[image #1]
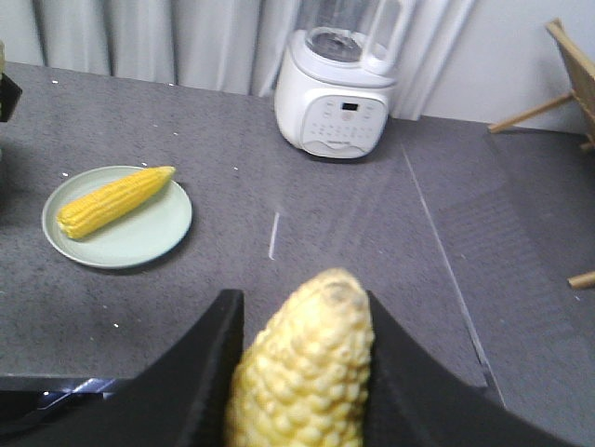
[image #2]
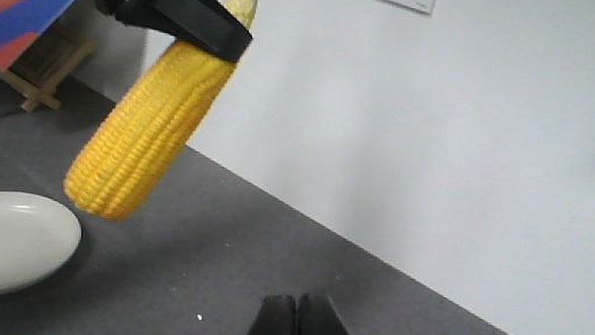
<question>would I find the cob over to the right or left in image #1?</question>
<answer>left</answer>
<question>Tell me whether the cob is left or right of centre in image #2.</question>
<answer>left</answer>
